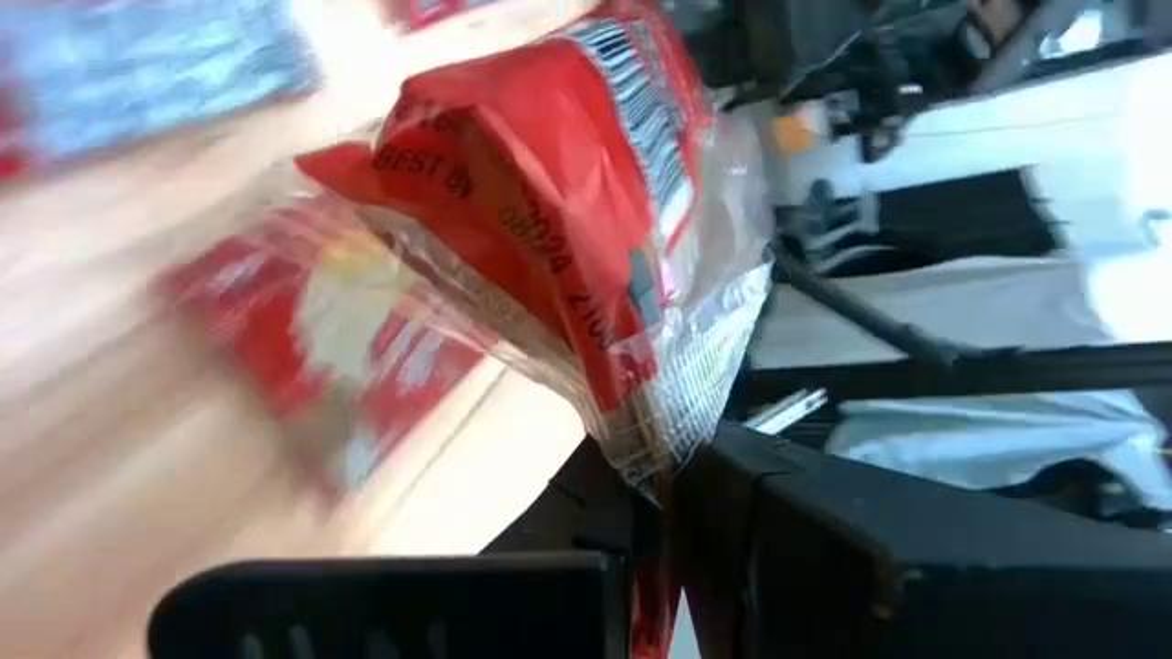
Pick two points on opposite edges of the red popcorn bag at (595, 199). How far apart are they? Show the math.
Physical size ~ 6.1 cm
Edges: (454, 64), (745, 343)
Apparent size = sqrt((745 - 454)**2 + (343 - 64)**2) = 403 px
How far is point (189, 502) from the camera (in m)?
0.19
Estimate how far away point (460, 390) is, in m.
0.30
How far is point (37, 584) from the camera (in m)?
0.15
